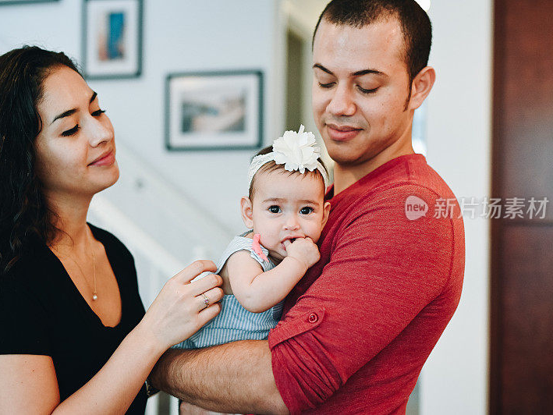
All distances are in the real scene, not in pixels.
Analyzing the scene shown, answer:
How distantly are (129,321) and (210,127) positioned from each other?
109 inches

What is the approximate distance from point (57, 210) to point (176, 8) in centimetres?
312

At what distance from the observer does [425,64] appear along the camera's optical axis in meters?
1.39

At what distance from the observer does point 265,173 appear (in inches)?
51.8

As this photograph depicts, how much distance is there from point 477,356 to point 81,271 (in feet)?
6.61

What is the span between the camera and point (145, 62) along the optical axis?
4.26 m

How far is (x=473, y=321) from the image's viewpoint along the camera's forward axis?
8.86 feet

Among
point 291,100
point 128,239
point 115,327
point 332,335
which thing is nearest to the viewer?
point 332,335

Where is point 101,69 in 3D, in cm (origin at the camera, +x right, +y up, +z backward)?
(-137, 108, -428)

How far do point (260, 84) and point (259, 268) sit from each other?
2980mm

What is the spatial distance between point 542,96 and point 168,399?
297 cm

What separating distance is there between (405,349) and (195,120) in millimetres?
3280

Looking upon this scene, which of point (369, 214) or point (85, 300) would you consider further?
point (85, 300)

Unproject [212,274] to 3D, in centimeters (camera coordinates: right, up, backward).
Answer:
(-15, -16, -133)

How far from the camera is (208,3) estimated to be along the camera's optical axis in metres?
4.15

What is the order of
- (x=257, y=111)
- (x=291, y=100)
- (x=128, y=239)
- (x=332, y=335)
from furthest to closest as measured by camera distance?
(x=291, y=100) → (x=257, y=111) → (x=128, y=239) → (x=332, y=335)

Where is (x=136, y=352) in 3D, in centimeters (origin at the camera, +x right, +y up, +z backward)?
(-32, -33, -124)

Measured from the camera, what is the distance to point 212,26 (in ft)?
13.6

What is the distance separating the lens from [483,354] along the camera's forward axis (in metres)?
2.70

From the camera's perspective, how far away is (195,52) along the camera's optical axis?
4.16m

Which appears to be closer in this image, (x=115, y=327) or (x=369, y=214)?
(x=369, y=214)

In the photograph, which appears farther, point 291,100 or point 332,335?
point 291,100

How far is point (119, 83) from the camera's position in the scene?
4290mm
